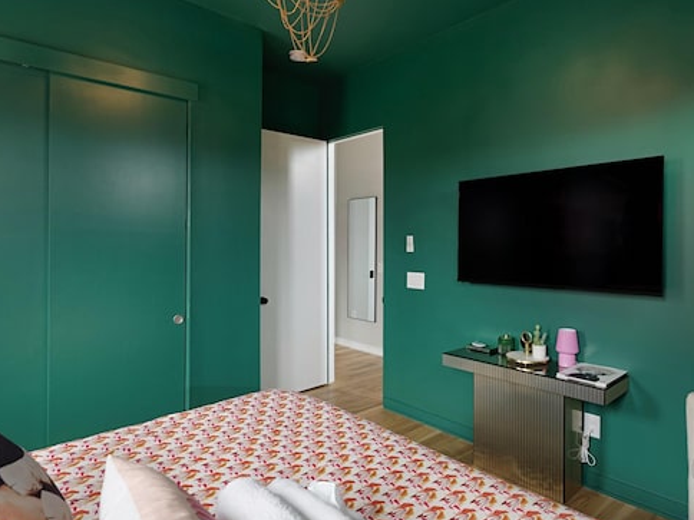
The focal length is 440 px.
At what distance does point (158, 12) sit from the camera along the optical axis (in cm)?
273

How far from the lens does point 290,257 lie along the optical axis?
4007mm

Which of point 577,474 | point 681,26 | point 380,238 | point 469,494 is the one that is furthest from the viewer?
point 380,238

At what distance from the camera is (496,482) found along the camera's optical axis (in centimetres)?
143

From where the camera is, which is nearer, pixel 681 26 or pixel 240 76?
pixel 681 26

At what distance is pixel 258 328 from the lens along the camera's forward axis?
3.30 m

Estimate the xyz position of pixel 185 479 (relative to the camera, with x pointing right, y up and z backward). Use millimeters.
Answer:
(-517, -703, -1447)

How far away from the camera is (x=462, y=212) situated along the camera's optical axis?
3056 mm

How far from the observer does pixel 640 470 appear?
7.55 ft

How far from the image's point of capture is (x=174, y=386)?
289cm

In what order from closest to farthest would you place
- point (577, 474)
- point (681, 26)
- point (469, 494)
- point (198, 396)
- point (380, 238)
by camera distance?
point (469, 494)
point (681, 26)
point (577, 474)
point (198, 396)
point (380, 238)

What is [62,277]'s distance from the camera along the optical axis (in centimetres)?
245

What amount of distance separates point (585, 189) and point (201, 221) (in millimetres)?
2385

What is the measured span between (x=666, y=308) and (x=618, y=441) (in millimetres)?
778

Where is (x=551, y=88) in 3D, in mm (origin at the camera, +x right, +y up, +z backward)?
(1238, 1043, -2590)

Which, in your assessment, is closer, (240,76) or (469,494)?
(469,494)

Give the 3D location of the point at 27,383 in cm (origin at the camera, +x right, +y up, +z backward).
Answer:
(-169, -65, -239)

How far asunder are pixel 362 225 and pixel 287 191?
1913 mm

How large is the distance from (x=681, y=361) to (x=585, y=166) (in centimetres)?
111

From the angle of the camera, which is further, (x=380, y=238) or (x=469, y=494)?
(x=380, y=238)

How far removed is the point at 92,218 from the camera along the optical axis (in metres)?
2.53

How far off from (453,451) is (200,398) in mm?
1746

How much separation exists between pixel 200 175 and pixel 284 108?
145 cm
